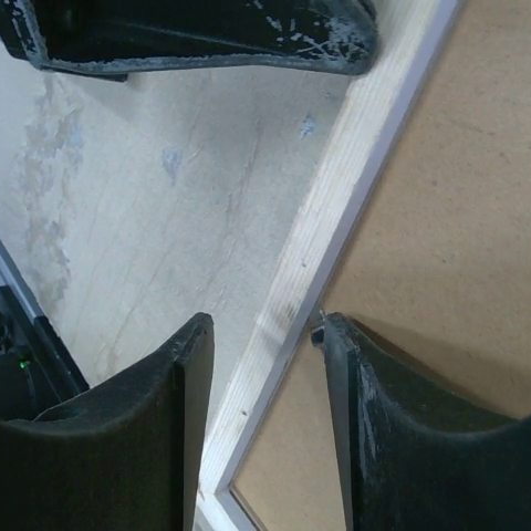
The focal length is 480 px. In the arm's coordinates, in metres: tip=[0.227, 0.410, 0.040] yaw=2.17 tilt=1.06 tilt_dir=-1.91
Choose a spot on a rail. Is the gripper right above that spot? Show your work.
Rail: pixel (350, 188)
Where the gripper would land: (293, 317)
Gap right in the image ≈ 0.022 m
Gap up in the image ≈ 0.041 m
Image right, in the arm's axes = (cos(yaw), sin(yaw)) = (cos(2.17), sin(2.17)) = (-0.564, 0.826)
Image up, in the arm's axes = (-sin(yaw), cos(yaw)) = (-0.826, -0.564)
Move = gap right · image right + gap up · image up = 0.022 · (-0.564, 0.826) + 0.041 · (-0.826, -0.564) = (-0.046, -0.005) m
Goal = tip + move = (0.227, 0.410) + (-0.046, -0.005) = (0.181, 0.405) m
Length of the move = √((-0.046)² + (-0.005)²) = 0.046 m
Lined up (within 0.02 m)? 0.046 ≥ 0.02, so no
